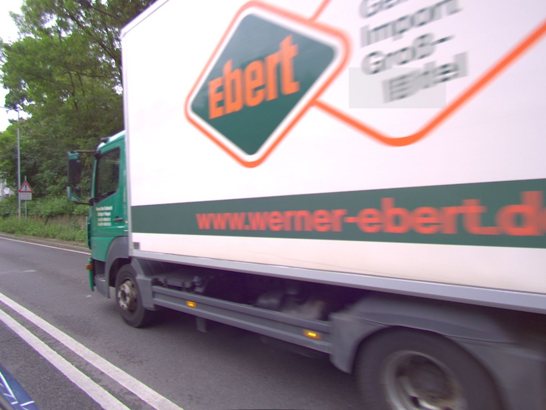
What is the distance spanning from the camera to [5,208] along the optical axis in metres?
28.8

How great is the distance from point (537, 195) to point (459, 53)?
0.74 meters

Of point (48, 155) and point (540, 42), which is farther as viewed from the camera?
point (48, 155)

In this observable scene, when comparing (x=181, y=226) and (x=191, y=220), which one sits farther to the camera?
(x=181, y=226)

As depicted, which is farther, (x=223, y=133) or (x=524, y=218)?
(x=223, y=133)

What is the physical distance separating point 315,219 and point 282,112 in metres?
0.74

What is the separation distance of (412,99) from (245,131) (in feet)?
3.89

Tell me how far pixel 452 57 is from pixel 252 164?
1.36 m

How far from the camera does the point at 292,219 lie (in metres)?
2.26

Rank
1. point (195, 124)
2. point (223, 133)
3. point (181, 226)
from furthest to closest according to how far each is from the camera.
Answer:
1. point (181, 226)
2. point (195, 124)
3. point (223, 133)

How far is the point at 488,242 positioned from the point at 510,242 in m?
0.08

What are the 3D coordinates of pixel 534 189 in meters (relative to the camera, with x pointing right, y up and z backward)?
(1.14, 0.07, -1.49)

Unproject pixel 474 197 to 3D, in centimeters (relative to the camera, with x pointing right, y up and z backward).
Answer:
(97, 3, -165)

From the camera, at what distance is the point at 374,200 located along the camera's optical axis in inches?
77.1

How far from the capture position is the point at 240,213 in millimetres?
2590

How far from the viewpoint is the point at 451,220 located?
1.70 meters

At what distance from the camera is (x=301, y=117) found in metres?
2.24

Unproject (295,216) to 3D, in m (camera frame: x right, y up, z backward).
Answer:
(0.16, -0.08, -2.35)

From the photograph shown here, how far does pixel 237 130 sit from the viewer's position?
2.63 m

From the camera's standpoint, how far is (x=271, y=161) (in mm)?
2390

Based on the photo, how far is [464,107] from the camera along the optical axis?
1671 mm

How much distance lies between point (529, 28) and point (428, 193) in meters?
0.81

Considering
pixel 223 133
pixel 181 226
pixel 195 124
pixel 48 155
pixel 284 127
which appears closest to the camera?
pixel 284 127
